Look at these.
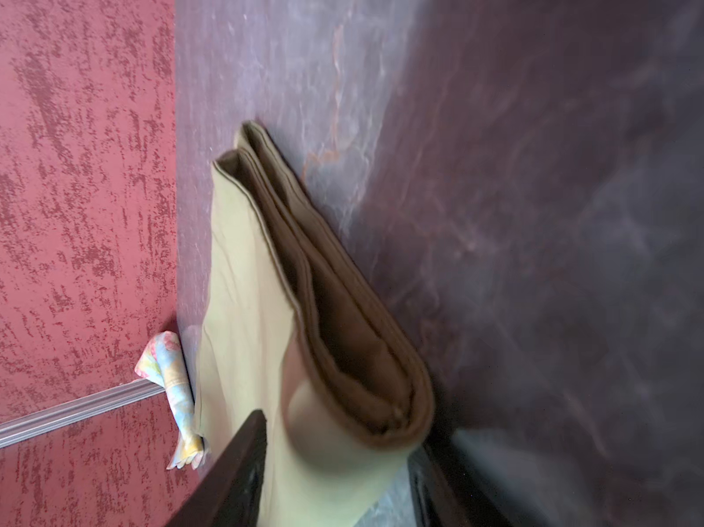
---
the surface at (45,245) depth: 0.39 metres.
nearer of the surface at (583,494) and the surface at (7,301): The surface at (583,494).
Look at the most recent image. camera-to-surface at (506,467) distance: 0.08 metres.
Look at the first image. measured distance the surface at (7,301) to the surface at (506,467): 0.65 metres.
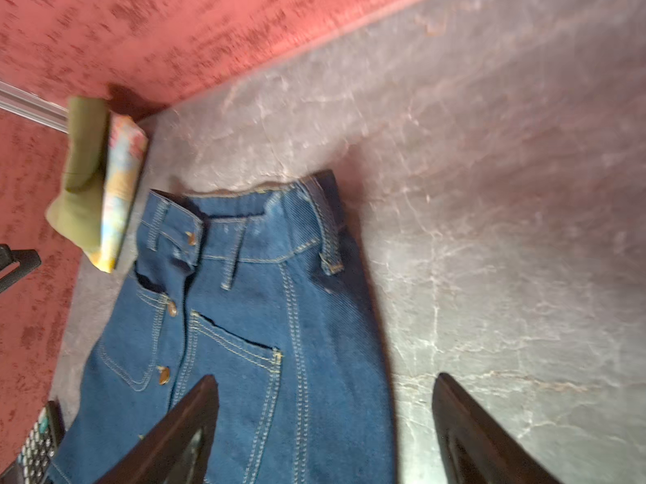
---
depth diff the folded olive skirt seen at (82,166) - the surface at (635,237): 0.30 metres.
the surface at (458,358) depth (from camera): 0.16 metres.
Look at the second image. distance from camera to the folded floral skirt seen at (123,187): 0.44 metres.
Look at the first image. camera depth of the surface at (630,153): 0.05 metres.
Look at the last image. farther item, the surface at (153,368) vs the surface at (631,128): The surface at (153,368).
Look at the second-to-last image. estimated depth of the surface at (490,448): 0.08 metres.
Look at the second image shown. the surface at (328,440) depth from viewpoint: 0.20 metres.
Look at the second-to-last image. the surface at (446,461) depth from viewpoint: 0.07 metres.
